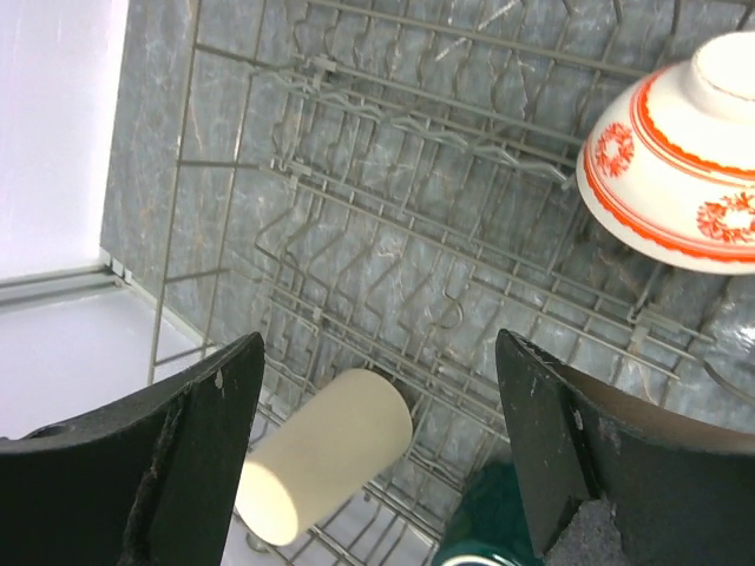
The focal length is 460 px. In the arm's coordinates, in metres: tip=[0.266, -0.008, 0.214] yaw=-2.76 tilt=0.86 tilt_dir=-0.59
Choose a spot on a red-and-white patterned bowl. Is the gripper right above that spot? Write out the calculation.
Red-and-white patterned bowl: pixel (667, 158)
Where the gripper would land: (545, 260)
Offset right in the picture ≈ 0.070 m
Offset up in the picture ≈ 0.059 m
Picture right, in the arm's axes = (cos(yaw), sin(yaw)) = (cos(-2.76), sin(-2.76)) = (-0.928, -0.372)
Picture up, in the arm's axes = (-sin(yaw), cos(yaw)) = (0.372, -0.928)
Move = offset right * picture right + offset up * picture up = 0.070 * (-0.928, -0.372) + 0.059 * (0.372, -0.928) = (-0.043, -0.081) m
New position = tip + move = (0.266, -0.008) + (-0.043, -0.081) = (0.223, -0.089) m
Length of the move = sqrt((-0.043)^2 + (-0.081)^2) = 0.092 m
Lined up (within 0.02 m)? 0.092 >= 0.02, so no
